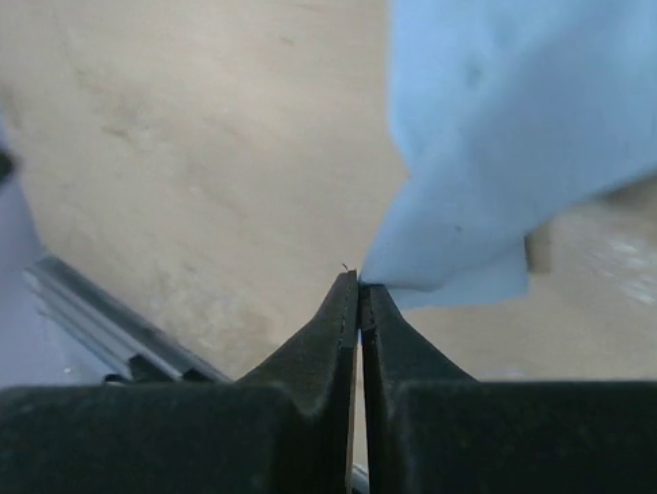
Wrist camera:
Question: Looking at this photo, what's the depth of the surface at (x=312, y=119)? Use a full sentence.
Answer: The surface at (x=312, y=119) sits 224 mm from the camera.

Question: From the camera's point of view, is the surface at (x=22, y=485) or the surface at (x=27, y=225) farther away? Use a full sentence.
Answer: Of the surface at (x=27, y=225) and the surface at (x=22, y=485), the one farther from the camera is the surface at (x=27, y=225).

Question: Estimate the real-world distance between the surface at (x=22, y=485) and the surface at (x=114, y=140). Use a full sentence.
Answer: A string stretched from the surface at (x=22, y=485) to the surface at (x=114, y=140) would measure 355 mm.

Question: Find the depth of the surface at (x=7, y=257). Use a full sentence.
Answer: The distance between the lens and the surface at (x=7, y=257) is 564 mm.

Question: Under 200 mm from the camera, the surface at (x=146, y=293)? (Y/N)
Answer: N

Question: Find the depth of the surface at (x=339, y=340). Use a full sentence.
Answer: Measured from the camera, the surface at (x=339, y=340) is 95 mm away.

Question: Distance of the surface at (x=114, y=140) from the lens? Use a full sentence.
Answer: Seen from the camera, the surface at (x=114, y=140) lies at a depth of 355 mm.

